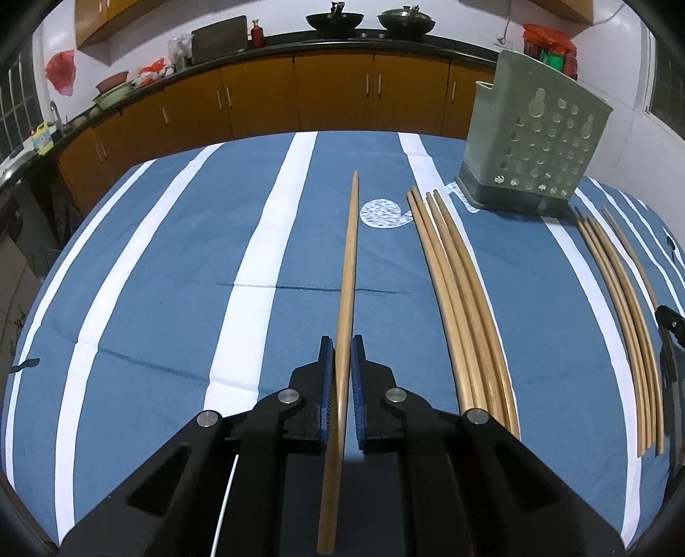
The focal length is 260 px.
Depth to the surface at [135, 159], please.

123.7cm.

What depth does the camera see the surface at [208, 304] at?

14.9cm.

Camera-to-surface at [136, 163] range?

126.3cm.

At what distance from the camera does the surface at [503, 300] appear?

14.8cm.

Measure how much further back the surface at [464, 197] is relative to the surface at [502, 128].

7.0cm.

How far from the camera would you say the surface at [126, 237] is?

19.4cm.

